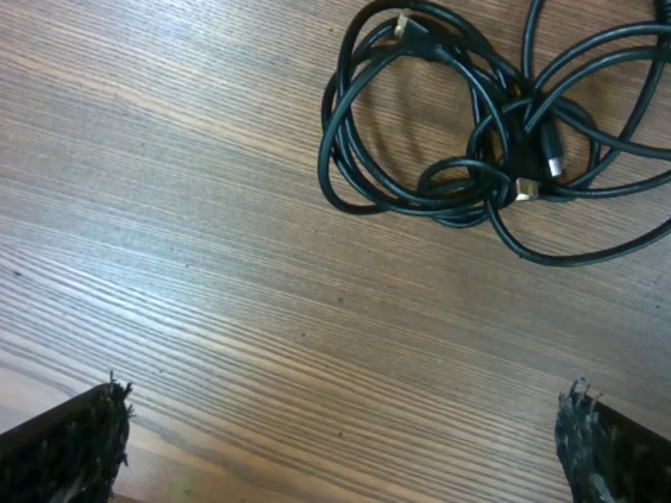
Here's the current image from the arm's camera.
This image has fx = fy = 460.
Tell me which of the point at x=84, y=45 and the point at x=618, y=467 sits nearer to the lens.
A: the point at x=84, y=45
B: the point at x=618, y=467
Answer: B: the point at x=618, y=467
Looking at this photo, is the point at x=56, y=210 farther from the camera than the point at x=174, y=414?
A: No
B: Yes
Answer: A: No
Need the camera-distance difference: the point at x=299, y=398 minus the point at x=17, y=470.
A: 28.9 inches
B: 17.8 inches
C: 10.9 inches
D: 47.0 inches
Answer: C: 10.9 inches
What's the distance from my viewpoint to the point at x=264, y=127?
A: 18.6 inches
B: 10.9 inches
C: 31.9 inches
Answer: B: 10.9 inches
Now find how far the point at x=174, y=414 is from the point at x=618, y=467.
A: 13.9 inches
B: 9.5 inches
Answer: A: 13.9 inches
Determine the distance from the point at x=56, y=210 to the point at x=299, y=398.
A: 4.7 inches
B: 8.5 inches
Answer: B: 8.5 inches
